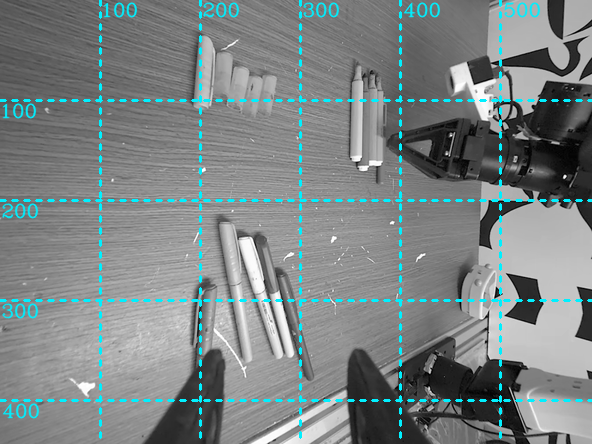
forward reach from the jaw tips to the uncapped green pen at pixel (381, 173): 34.9 cm
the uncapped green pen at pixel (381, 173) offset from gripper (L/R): 15.2 cm to the right
